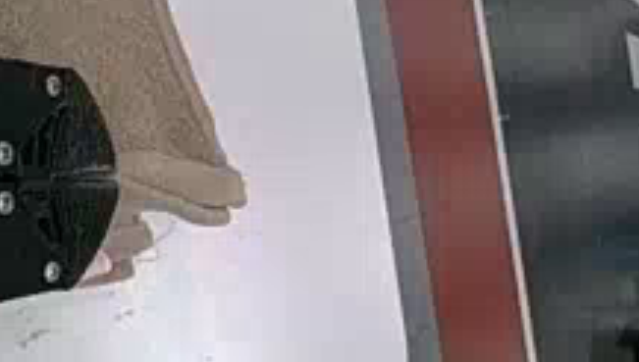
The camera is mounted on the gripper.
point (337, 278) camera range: 0.5 meters
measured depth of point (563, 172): 3.9 meters
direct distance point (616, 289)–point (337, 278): 4.7 meters
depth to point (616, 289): 4.6 meters
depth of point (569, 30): 4.5 meters
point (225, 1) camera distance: 0.4 meters
